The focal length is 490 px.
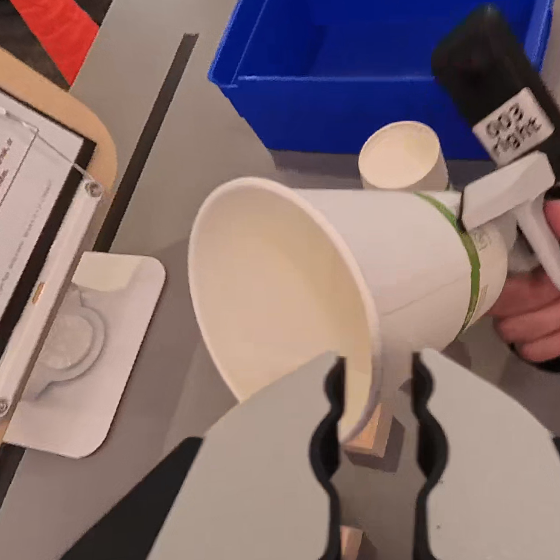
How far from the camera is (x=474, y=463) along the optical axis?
0.254ft

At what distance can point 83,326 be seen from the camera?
577mm

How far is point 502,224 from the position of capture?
205 mm

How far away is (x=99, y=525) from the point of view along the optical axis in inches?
3.01

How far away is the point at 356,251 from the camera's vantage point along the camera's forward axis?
136 millimetres

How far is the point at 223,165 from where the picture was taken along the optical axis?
631mm

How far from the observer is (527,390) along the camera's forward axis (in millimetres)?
358

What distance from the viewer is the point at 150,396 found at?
20.06 inches
